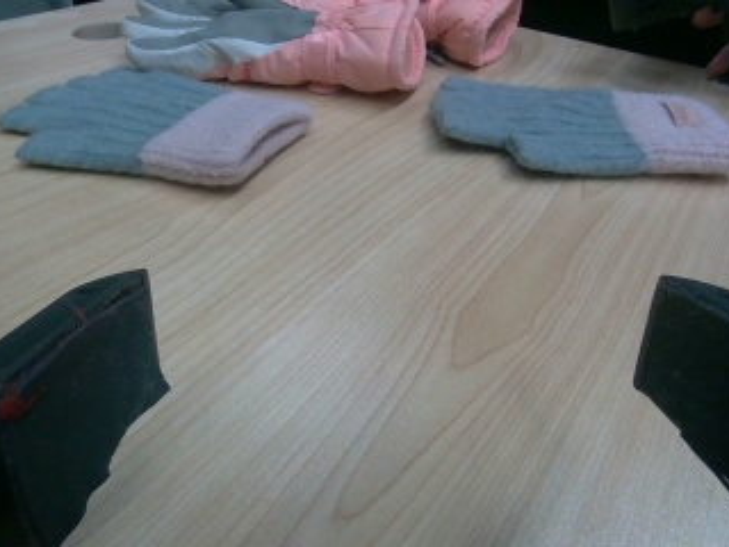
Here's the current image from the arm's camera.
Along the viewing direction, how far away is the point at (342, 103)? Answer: Roughly 12.0 in from the viewpoint.
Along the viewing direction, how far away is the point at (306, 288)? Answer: Roughly 7.1 in from the viewpoint.
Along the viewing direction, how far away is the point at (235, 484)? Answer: Roughly 4.9 in from the viewpoint.
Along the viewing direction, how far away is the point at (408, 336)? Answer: Roughly 6.6 in from the viewpoint.
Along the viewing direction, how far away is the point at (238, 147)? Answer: Roughly 8.8 in from the viewpoint.
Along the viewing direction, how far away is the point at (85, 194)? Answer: Roughly 8.6 in from the viewpoint.
